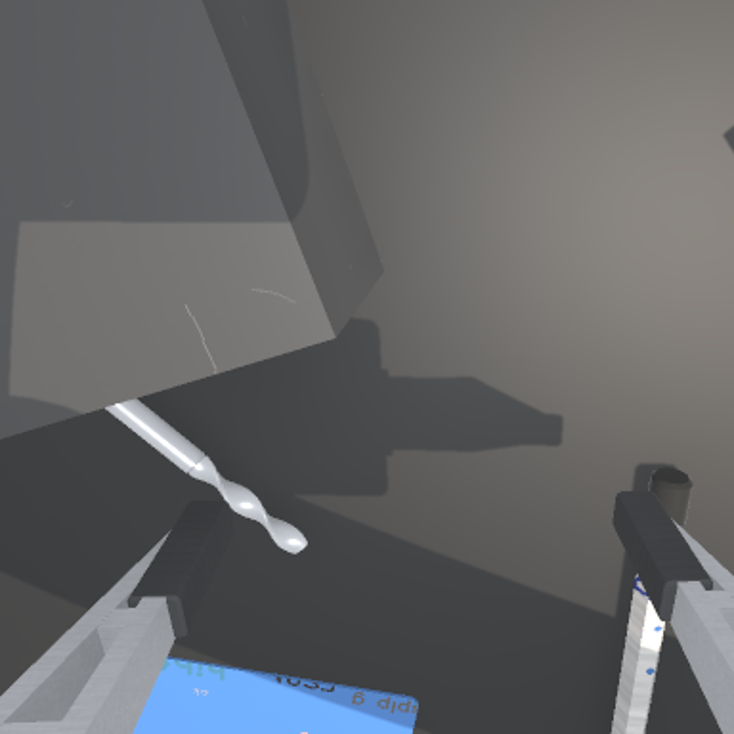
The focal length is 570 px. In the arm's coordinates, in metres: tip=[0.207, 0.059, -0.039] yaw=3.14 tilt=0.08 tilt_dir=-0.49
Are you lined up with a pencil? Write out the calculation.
Pencil: at (645, 620)
Spot straight below the gripper: (434, 436)
Error right in the image ≈ 0.055 m
Error up in the image ≈ -0.047 m
Image right, in the arm's axes = (cos(yaw), sin(yaw)) = (cos(3.14), sin(3.14)) = (-1.000, 0.002)
Image up, in the arm's axes = (-sin(yaw), cos(yaw)) = (-0.002, -1.000)
Move = error right · image right + error up · image up = 0.055 · (-1.000, 0.002) + (-0.047) · (-0.002, -1.000) = (-0.055, 0.047) m
Goal = tip + move = (0.207, 0.059) + (-0.055, 0.047) = (0.152, 0.106) m
Distance to move = √((-0.055)² + 0.047²) = 0.072 m
Lined up (within 0.02 m)? 0.072 ≥ 0.02, so no
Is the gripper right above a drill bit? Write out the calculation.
Drill bit: at (203, 471)
Spot straight below the gripper: (434, 436)
Error right in the image ≈ -0.057 m
Error up in the image ≈ -0.008 m
Image right, in the arm's axes = (cos(yaw), sin(yaw)) = (cos(3.14), sin(3.14)) = (-1.000, 0.002)
Image up, in the arm's axes = (-sin(yaw), cos(yaw)) = (-0.002, -1.000)
Move = error right · image right + error up · image up = -0.057 · (-1.000, 0.002) + (-0.008) · (-0.002, -1.000) = (0.057, 0.008) m
Goal = tip + move = (0.207, 0.059) + (0.057, 0.008) = (0.264, 0.067) m
Distance to move = √(0.057² + 0.008²) = 0.058 m
Lined up (within 0.02 m)? 0.058 ≥ 0.02, so no
